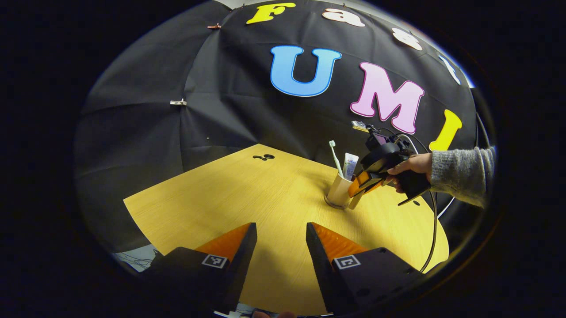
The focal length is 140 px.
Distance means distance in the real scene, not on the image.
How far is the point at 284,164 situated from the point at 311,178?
0.140 m

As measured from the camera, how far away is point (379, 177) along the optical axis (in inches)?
10.77

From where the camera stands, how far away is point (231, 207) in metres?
0.309

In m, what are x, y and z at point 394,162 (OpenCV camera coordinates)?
(0.233, 0.000, 0.229)

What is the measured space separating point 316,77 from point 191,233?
2.435 ft

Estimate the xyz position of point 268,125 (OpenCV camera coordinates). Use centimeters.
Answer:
(-7.4, -22.8, 72.5)

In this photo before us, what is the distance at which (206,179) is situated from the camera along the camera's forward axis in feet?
1.262

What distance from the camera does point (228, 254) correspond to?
0.086m

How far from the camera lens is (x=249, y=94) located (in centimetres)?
63.8

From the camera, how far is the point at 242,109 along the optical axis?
0.684m

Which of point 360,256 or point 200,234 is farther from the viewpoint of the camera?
point 200,234

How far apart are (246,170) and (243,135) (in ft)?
1.130

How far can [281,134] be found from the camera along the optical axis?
0.743 meters

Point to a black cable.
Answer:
[434,229]

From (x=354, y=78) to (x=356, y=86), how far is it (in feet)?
0.145

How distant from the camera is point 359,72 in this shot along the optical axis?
0.433 meters

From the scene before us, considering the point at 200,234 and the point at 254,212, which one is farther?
the point at 254,212

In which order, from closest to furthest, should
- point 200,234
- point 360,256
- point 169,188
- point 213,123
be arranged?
point 360,256 → point 200,234 → point 169,188 → point 213,123

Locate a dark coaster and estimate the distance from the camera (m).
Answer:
(333, 204), 0.408 m
